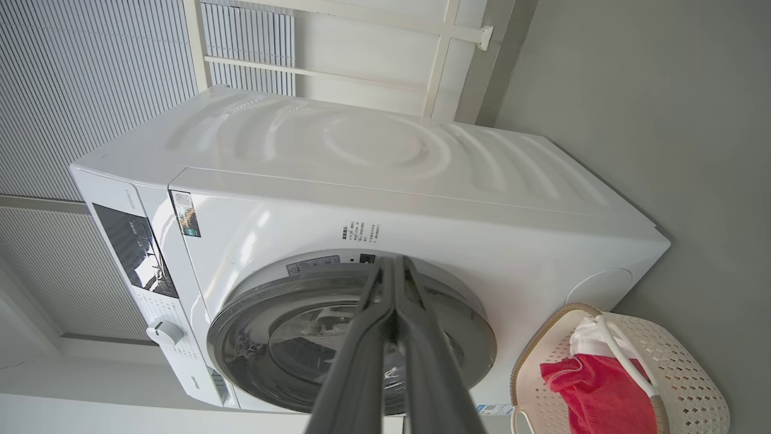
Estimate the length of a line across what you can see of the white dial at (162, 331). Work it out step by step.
Actual span ≈ 5.6 cm
Edges: (150, 324), (178, 341)
Span in the image = √((178 - 150)² + (341 - 324)²) = 33 px
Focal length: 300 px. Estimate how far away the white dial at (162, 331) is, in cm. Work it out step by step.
Distance = focal length × actual span / span in the image = 300 × 5.6 / 33 = 50.9 cm
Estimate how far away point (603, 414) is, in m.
0.384
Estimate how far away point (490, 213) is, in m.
0.407
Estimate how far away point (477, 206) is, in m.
0.417
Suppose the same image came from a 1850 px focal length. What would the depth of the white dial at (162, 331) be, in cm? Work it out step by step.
Distance = focal length × actual span / span in the image = 1850 × 5.6 / 33 = 313.9 cm
